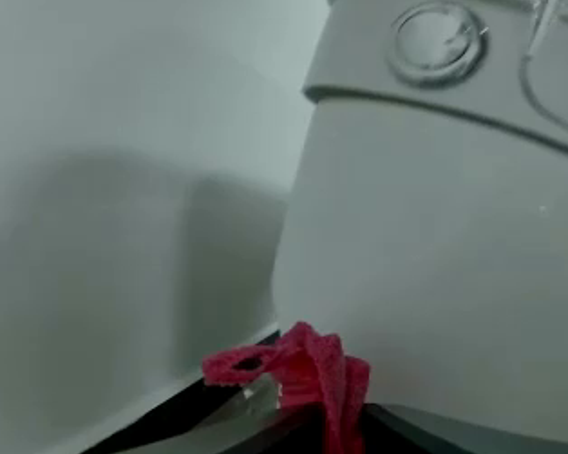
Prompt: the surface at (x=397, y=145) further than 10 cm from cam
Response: yes

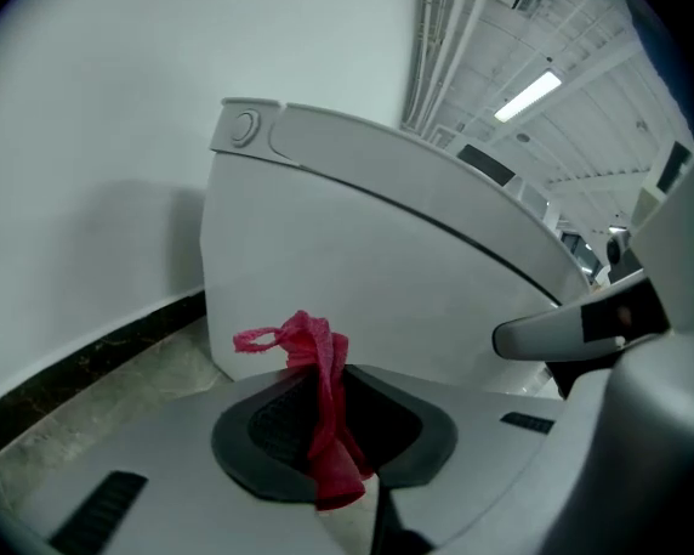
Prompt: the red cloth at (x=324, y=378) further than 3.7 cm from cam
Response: yes

